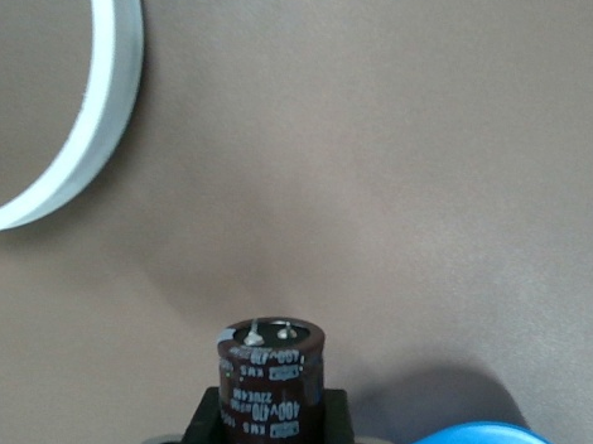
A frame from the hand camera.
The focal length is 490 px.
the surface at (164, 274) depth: 20.9cm
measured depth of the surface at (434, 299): 20.0cm
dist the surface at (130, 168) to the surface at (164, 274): 4.6cm
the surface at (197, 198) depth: 20.2cm
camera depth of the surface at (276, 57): 19.2cm
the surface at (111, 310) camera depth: 21.3cm
